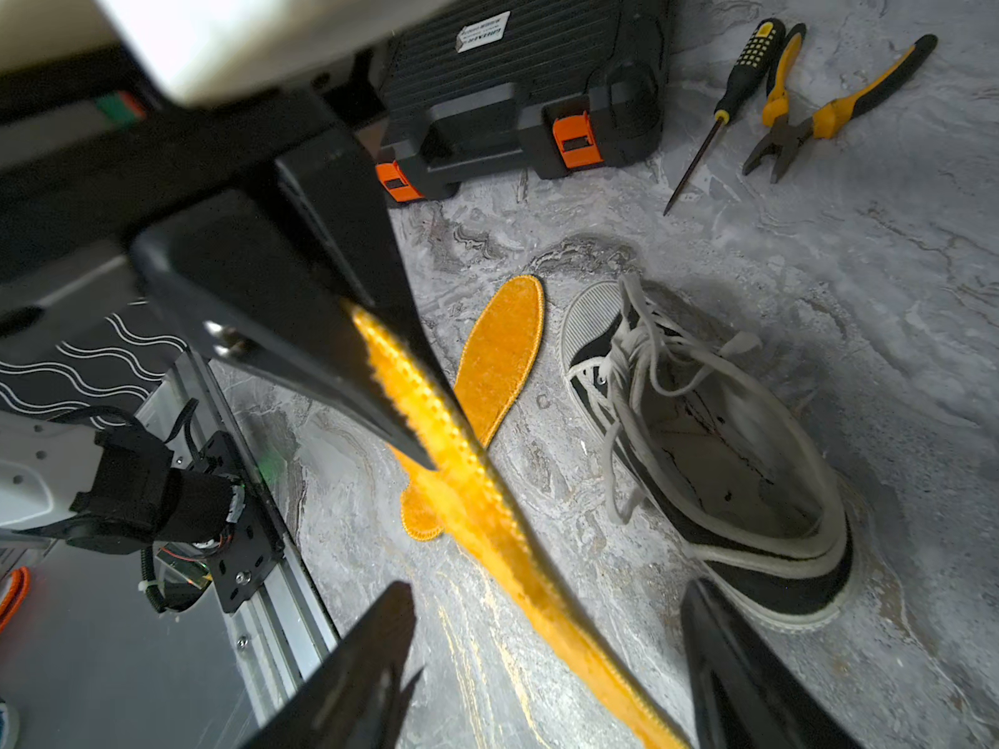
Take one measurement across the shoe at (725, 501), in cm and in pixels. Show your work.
True span ~ 26.3 cm
Opposite edges: (601, 282), (798, 628)
Apparent span = sqrt((798 - 601)**2 + (628 - 282)**2) = 398 px
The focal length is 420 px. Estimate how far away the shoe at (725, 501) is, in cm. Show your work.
Depth = focal length * true span / apparent span = 420 * 26.3 / 398 = 27.8 cm
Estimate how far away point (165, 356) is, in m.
0.61
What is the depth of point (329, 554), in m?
0.38
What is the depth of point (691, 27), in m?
0.46
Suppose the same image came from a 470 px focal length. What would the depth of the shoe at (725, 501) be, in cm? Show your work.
Depth = focal length * true span / apparent span = 470 * 26.3 / 398 = 31.1 cm
